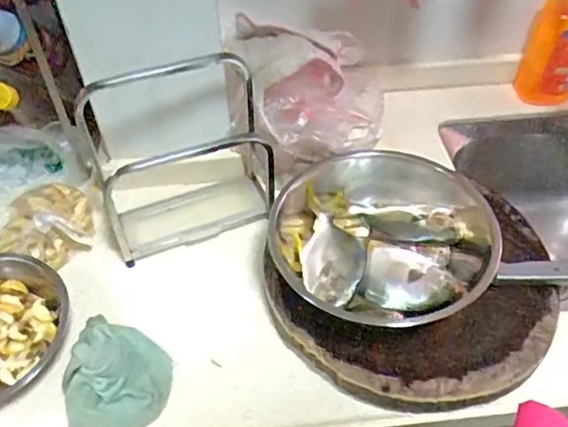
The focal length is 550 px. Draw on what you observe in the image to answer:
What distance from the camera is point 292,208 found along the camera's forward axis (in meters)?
0.740

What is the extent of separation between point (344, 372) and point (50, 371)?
1.146ft

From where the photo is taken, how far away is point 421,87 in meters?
1.048

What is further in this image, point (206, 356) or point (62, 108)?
point (62, 108)

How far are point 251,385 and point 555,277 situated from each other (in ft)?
1.295

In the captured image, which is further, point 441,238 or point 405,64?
point 405,64

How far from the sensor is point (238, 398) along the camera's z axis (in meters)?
0.631

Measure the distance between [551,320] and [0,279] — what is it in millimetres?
689

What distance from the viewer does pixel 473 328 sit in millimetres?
631

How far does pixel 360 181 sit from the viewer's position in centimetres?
75.0

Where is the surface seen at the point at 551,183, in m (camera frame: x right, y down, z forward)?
(0.531, -0.059, 1.087)

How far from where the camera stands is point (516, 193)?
1.113 meters

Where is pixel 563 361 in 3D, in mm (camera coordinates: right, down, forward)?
(382, 202, 749)

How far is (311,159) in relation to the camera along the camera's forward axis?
79.7 cm

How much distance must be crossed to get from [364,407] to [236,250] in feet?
0.889

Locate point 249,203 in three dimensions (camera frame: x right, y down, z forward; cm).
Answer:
(-5.3, -1.4, 83.1)

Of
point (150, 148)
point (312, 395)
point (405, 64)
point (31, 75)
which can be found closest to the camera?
point (312, 395)

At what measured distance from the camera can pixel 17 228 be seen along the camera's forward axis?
760mm

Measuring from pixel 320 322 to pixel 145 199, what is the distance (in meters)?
0.394

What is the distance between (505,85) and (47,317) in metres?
0.892

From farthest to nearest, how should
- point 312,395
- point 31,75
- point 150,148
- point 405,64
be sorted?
point 405,64 > point 150,148 > point 31,75 > point 312,395

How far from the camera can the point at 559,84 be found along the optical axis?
1.001m
